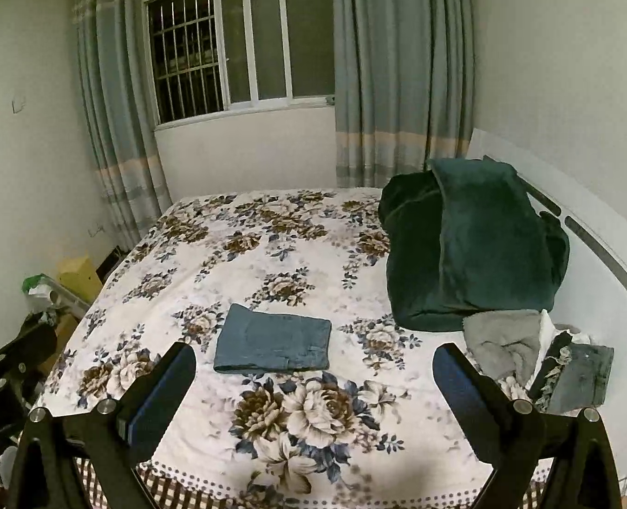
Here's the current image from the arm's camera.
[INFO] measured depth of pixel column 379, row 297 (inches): 40.8
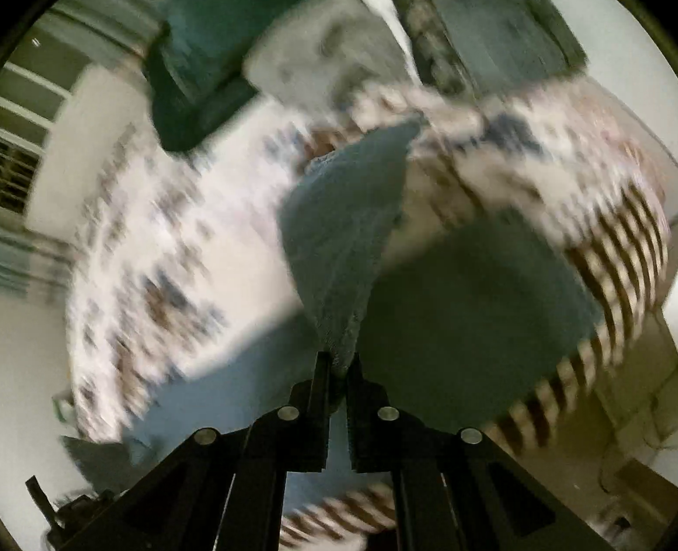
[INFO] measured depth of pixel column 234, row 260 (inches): 13.3
